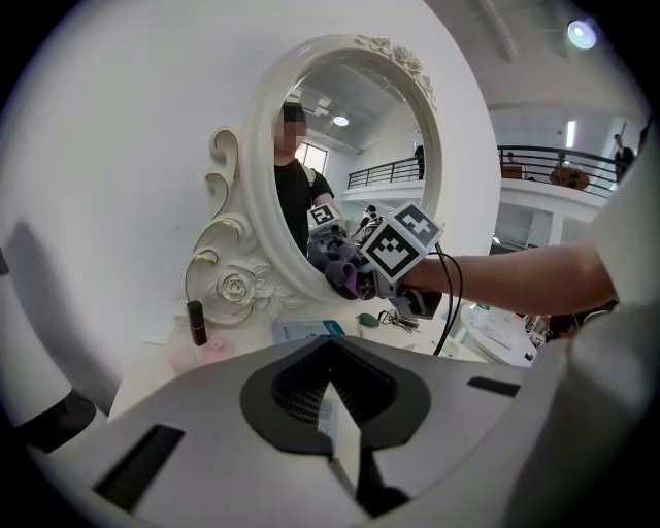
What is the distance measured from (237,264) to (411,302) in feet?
0.903

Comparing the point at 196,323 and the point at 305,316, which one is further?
the point at 305,316

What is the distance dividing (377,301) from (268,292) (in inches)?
11.33

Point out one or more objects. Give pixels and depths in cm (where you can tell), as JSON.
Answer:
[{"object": "mirror", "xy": [351, 165]}, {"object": "cloth", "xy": [340, 271], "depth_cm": 27.6}]

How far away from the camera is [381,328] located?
36.0cm

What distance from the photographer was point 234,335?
235 millimetres

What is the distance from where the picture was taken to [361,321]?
0.373 m

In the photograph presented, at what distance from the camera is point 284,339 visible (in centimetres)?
26.1

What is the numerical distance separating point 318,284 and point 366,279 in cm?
8.9

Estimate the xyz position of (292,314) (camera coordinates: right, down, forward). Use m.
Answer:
(-0.073, 0.105, 0.298)

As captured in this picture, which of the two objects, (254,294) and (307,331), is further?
(307,331)

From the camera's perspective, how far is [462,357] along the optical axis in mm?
394

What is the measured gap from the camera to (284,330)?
0.284m

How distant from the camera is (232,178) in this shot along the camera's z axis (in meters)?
0.181

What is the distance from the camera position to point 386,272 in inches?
7.59

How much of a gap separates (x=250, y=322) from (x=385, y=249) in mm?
261

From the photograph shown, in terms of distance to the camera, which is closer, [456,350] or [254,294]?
[254,294]

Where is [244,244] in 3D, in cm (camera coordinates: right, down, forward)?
(-12.6, -2.5, 21.9)
